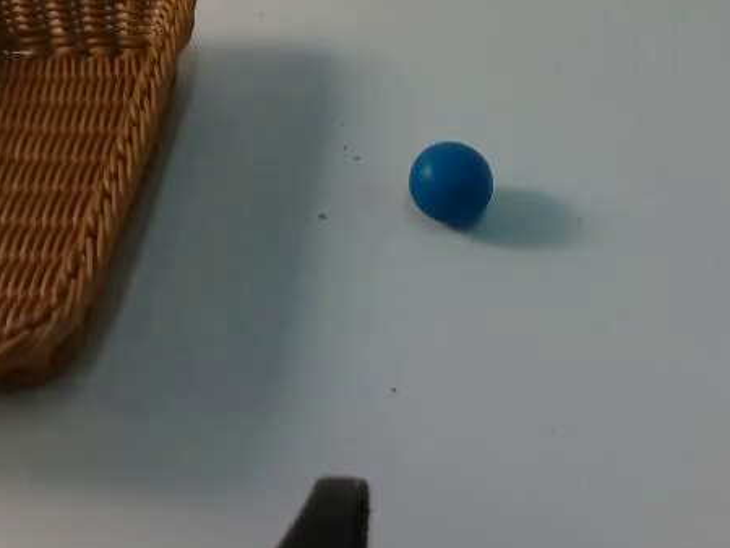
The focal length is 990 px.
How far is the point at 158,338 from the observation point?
1.553ft

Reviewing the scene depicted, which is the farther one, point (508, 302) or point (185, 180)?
point (185, 180)

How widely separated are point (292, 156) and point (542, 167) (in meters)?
0.138

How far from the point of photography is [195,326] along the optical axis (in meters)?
0.477

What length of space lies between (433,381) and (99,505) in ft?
0.497

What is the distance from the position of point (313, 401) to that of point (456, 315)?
0.081 m

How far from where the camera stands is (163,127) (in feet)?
1.811

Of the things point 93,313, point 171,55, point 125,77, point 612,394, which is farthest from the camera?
point 125,77

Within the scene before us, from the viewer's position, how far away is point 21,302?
0.483 m

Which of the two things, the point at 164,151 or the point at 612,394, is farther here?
the point at 164,151

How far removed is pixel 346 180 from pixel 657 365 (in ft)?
0.636

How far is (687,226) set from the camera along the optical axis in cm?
49.8

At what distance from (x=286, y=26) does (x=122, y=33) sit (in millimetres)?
101

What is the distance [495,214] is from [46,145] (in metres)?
0.252

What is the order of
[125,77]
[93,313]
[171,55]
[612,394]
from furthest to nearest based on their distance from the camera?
[125,77] → [171,55] → [93,313] → [612,394]

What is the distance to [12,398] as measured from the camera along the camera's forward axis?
1.498ft

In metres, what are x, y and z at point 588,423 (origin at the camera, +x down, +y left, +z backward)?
(0.065, -0.097, -0.426)

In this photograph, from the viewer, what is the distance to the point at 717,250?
1.593 feet

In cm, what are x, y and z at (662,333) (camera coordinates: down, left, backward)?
(2.8, -13.8, -45.5)

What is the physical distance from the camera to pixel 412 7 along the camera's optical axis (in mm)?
639

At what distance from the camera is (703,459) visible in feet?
1.346

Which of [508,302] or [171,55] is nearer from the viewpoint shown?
[508,302]

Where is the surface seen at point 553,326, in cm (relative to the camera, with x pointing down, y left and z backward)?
(2.5, -8.9, -46.1)
